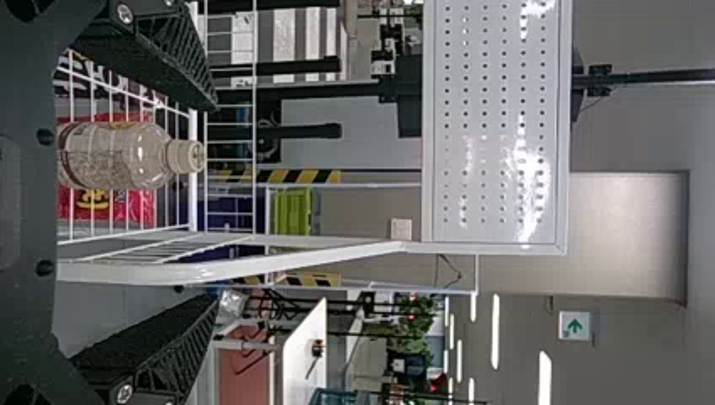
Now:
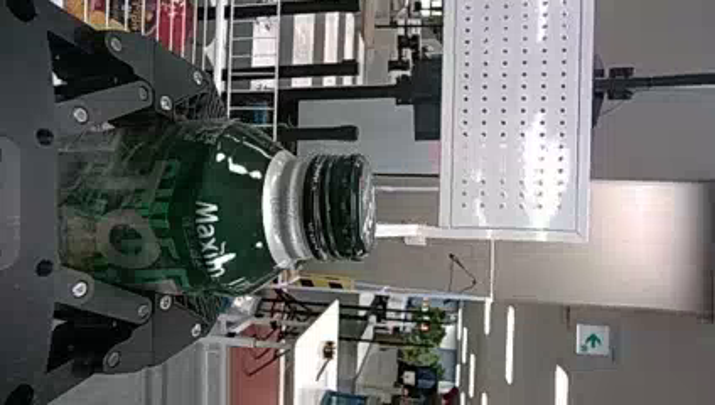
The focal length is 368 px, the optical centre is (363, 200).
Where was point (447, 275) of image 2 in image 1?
[433, 271]
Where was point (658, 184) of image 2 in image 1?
[634, 176]
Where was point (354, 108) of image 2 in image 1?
[338, 107]
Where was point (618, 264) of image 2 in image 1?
[597, 254]
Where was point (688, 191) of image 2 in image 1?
[664, 182]
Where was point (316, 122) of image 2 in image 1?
[299, 120]
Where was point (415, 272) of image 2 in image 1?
[402, 267]
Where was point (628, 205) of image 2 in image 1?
[607, 196]
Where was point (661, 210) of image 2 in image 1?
[637, 201]
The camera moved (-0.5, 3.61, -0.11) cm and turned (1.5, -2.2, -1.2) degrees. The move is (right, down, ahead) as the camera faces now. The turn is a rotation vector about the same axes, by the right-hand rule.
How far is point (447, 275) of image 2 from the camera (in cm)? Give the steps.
Match in image 1: (433, 271)
Lens distortion: small
Without the rotation = (433, 271) rotated by (-1.5, 2.2, 1.2) degrees = (447, 283)
Parallax in y = 283 - 275 = 8 px, too small to triangulate
Depth ~ 209.1 cm
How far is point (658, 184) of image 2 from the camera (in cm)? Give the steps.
Match in image 1: (634, 176)
Lens distortion: small
Without the rotation = (634, 176) rotated by (-1.5, 2.2, 1.2) degrees = (656, 191)
Parallax in y = 191 - 184 = 7 px, too small to triangulate
Depth ~ 191.5 cm
